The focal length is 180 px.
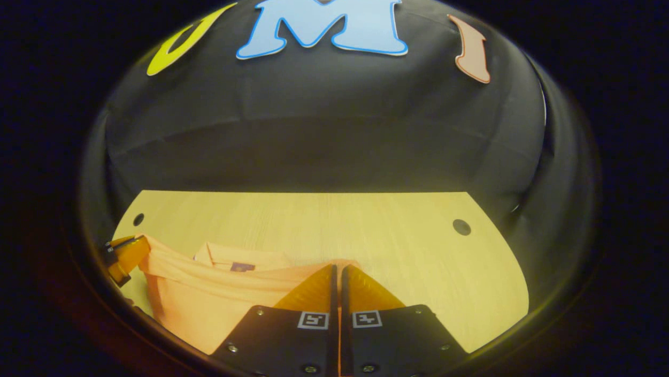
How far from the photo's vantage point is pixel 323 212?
334mm

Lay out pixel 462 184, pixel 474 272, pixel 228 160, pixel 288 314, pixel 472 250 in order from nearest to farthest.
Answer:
pixel 288 314, pixel 474 272, pixel 472 250, pixel 228 160, pixel 462 184

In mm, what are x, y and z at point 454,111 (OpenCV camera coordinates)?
(271, -208, 288)

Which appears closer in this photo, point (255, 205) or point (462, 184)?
point (255, 205)

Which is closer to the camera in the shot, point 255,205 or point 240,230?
point 240,230

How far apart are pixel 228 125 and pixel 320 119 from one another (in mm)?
198

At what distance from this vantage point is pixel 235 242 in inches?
10.09

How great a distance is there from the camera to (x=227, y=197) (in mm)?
349

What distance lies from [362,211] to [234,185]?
0.313 meters

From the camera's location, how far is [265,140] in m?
0.327

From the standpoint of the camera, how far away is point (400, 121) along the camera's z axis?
0.315 m

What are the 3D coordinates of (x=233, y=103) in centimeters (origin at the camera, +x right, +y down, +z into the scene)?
(-20.5, -20.2, 26.9)

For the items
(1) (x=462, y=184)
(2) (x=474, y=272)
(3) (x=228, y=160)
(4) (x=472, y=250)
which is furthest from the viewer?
(1) (x=462, y=184)

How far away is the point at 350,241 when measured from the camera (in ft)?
0.928

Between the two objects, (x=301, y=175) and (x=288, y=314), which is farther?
(x=301, y=175)

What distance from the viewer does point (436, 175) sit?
0.397 m

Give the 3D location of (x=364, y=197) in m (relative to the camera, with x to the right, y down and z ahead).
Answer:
(0.068, 0.022, 0.381)

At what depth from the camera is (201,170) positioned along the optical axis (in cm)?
34.6

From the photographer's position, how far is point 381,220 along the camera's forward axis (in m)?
0.326

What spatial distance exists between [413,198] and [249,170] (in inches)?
15.37

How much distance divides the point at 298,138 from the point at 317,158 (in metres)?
0.064

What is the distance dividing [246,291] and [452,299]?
0.322 meters

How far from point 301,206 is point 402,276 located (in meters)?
0.241
